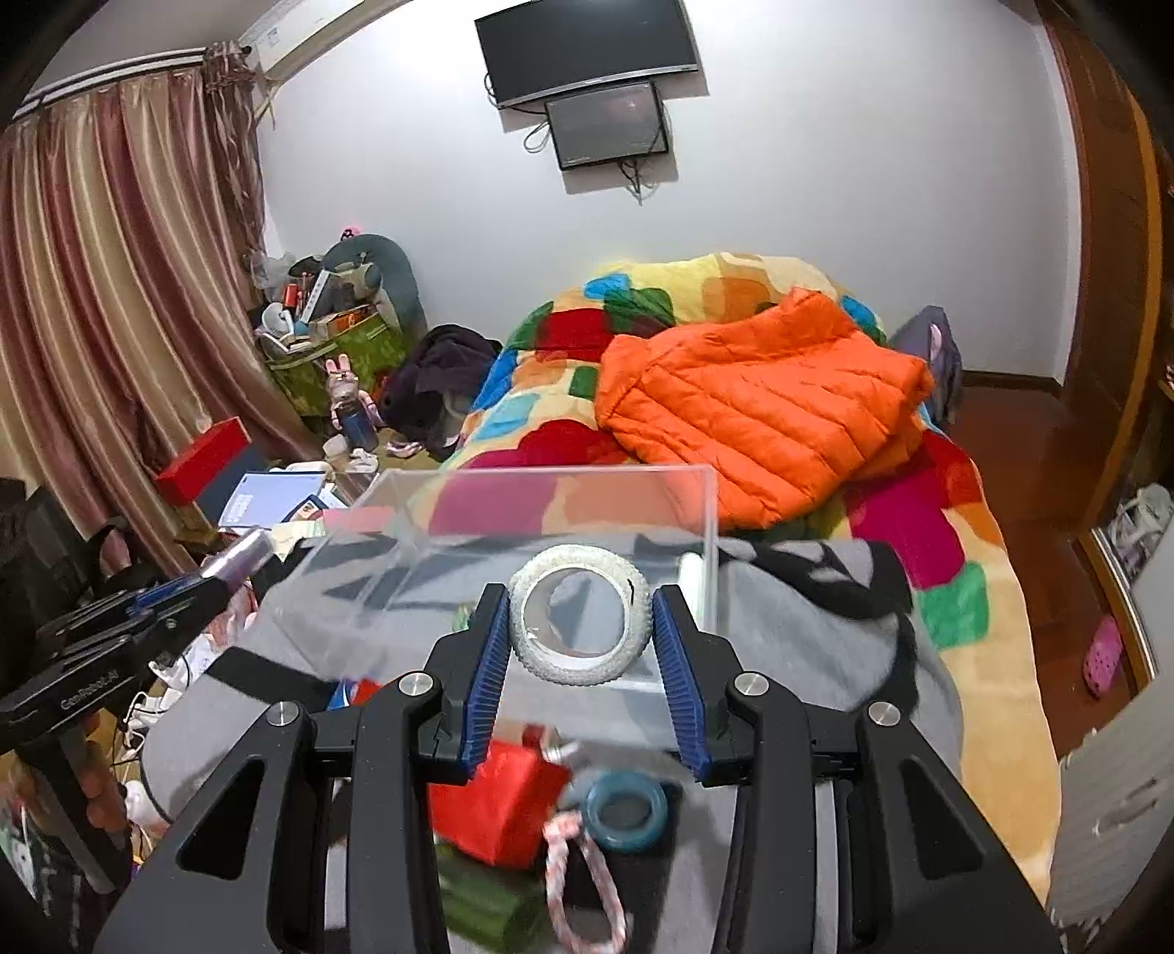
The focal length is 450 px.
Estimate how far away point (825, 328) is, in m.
0.576
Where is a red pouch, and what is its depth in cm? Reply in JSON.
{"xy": [499, 803], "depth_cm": 15.3}
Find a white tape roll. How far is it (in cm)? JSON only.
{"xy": [634, 591], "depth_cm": 11.4}
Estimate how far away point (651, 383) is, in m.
0.604
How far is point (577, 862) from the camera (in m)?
0.156
